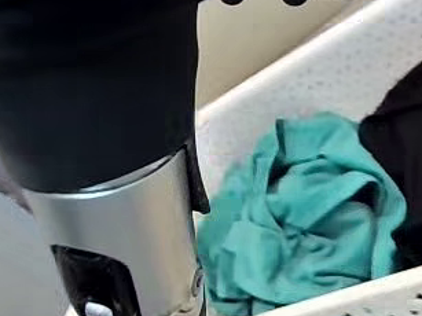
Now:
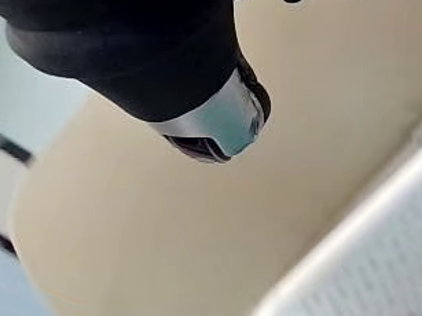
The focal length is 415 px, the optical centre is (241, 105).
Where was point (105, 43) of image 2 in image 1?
on the gripper
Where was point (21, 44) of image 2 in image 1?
on the gripper
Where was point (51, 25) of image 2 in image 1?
on the gripper
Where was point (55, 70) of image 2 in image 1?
on the gripper
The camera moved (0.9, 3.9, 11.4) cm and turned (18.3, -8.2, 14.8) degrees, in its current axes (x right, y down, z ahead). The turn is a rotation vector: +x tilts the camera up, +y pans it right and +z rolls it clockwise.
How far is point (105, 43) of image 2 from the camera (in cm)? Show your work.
Match in image 1: it moves with the camera, so can't triangulate
Estimated depth: about 5.8 cm
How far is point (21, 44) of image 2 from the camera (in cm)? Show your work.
Match in image 1: it moves with the camera, so can't triangulate
Estimated depth: about 6.4 cm
